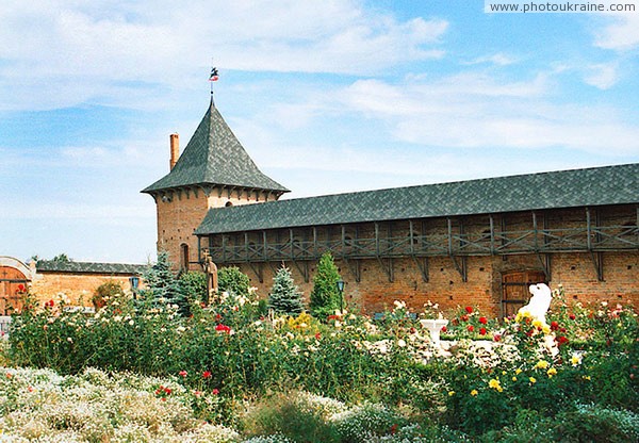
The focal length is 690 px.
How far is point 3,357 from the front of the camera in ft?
28.9

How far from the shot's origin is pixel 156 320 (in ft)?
27.2

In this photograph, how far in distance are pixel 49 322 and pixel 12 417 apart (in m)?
3.17

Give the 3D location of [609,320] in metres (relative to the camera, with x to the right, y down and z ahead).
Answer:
(3.27, 1.11, 7.72)

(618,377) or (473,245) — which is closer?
(618,377)

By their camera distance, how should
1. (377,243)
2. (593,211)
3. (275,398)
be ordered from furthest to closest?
(377,243) > (593,211) > (275,398)

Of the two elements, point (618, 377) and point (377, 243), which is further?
point (377, 243)

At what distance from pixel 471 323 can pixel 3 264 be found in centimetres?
1890

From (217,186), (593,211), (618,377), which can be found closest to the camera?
(618,377)

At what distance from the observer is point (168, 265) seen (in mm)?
22938

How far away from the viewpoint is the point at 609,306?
16.5 metres

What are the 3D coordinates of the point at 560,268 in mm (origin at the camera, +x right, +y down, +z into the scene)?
(6182, 1215, 17578)

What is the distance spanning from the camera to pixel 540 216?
58.8ft

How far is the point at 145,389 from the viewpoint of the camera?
23.0 feet

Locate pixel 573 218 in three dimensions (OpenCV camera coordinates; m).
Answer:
(6.45, -0.07, 17.41)

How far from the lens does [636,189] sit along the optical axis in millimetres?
16359

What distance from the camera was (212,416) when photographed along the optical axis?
21.2ft

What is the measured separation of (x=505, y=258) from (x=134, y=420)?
554 inches

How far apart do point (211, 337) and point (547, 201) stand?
12432mm

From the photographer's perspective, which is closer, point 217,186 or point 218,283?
point 218,283

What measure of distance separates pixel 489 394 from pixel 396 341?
86.7 inches

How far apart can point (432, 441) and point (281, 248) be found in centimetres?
1860

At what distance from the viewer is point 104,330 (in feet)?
27.5
